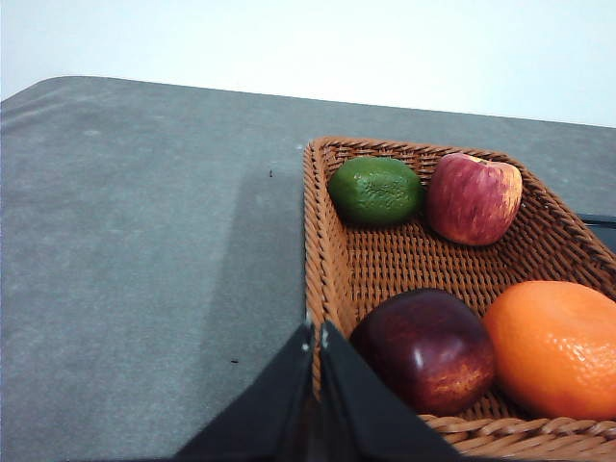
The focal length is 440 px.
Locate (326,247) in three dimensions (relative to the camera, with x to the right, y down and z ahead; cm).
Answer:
(0.4, 1.0, 24.9)

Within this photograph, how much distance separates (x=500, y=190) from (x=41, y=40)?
68.6cm

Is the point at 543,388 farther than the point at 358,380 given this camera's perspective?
Yes

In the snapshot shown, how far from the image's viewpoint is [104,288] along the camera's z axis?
0.969 ft

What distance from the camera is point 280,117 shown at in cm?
62.1

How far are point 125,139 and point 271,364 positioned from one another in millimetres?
472

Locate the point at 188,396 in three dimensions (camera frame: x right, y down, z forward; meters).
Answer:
(-0.071, 0.089, 0.235)

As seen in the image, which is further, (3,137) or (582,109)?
(582,109)

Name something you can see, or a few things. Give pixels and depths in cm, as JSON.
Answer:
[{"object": "dark red fruit", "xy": [423, 348], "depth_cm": 19.1}, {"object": "red apple", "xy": [474, 196], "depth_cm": 32.7}, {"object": "basket", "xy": [385, 265], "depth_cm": 33.3}, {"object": "green lime-like fruit", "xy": [374, 191], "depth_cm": 34.3}, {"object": "orange", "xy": [552, 346], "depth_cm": 20.5}]

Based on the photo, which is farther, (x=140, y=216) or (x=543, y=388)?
(x=140, y=216)

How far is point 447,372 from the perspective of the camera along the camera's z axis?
0.189 metres

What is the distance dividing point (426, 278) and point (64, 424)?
0.784ft

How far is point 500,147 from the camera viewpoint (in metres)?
0.614

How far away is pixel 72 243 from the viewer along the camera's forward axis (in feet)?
1.087

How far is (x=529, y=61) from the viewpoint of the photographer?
691 millimetres

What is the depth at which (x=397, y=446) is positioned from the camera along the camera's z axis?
0.071 metres

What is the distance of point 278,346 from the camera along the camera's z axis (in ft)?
0.886

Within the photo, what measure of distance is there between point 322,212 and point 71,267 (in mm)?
182
